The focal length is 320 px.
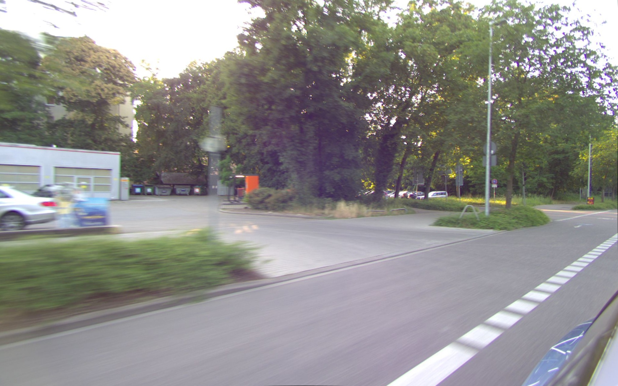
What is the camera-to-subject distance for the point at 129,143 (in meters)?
45.4

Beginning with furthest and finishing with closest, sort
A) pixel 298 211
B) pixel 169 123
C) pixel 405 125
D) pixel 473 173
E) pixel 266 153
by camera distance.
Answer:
pixel 473 173 → pixel 169 123 → pixel 266 153 → pixel 405 125 → pixel 298 211

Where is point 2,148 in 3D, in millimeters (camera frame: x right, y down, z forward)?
(-22376, -2886, 23657)

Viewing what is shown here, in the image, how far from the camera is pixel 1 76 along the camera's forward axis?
5286 millimetres

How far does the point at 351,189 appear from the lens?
71.5ft

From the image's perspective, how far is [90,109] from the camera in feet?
126

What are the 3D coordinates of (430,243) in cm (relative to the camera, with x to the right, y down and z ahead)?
(359, 147, 910)

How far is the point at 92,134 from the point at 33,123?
6801 millimetres

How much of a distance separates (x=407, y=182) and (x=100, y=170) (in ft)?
198

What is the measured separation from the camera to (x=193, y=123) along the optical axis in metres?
47.2

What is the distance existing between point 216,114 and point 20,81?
11.4 feet

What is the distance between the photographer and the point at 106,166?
2793cm

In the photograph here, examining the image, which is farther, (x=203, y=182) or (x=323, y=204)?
(x=203, y=182)

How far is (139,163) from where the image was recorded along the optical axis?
44200 millimetres

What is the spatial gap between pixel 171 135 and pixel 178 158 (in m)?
3.04

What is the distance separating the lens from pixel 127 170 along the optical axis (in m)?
42.6

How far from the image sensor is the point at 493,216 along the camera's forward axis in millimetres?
13215

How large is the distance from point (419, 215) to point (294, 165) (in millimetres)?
7365

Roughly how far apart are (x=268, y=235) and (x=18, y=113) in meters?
41.2

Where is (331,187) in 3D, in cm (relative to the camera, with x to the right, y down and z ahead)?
(166, -15, 2008)

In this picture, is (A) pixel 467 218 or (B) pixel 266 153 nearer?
(A) pixel 467 218

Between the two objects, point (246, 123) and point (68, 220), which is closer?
point (68, 220)

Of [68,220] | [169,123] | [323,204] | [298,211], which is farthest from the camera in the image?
[169,123]
